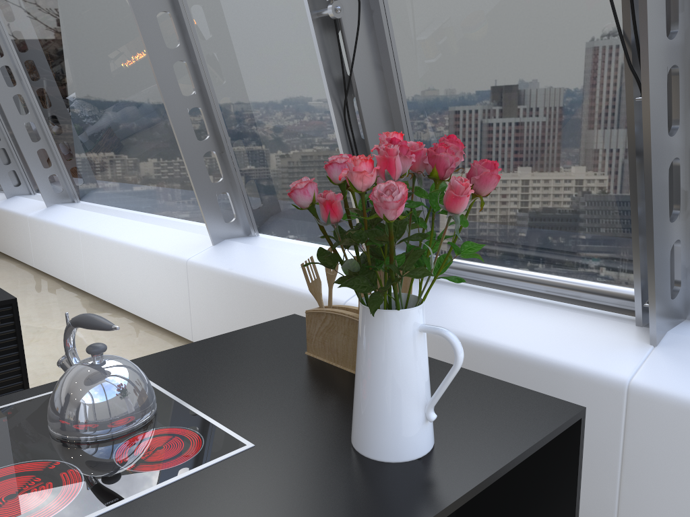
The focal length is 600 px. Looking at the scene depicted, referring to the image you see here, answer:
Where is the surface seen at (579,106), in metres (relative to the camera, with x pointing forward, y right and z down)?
(2.21, 0.86, -0.56)

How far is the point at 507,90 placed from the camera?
238 centimetres

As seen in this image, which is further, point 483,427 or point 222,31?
point 222,31

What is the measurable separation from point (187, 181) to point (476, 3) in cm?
295

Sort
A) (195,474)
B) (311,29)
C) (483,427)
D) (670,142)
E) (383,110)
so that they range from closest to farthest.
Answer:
(195,474), (483,427), (670,142), (311,29), (383,110)

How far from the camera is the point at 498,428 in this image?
1.21m

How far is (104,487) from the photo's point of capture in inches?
40.7

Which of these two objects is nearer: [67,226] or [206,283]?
[206,283]

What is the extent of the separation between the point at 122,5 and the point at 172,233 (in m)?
1.66

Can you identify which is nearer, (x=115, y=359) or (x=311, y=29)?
(x=115, y=359)

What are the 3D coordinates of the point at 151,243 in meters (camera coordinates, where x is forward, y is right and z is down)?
(4.52, -1.46, -0.11)

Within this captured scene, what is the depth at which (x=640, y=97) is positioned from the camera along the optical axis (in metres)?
1.77

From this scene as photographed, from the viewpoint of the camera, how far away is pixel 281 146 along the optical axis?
3.60 meters

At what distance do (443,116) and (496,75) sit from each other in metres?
0.34

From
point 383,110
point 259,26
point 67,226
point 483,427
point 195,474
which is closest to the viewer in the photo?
point 195,474

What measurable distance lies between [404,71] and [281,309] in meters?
1.42

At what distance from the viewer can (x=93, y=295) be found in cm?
560

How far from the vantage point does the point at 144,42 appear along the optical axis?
142 inches

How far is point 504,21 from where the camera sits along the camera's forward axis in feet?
7.43

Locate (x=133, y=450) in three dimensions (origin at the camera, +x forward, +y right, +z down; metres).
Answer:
(1.16, -0.41, 0.37)

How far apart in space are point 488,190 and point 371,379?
395 mm

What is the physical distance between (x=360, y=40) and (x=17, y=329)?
1.85 m

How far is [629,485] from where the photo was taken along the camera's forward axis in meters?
1.99
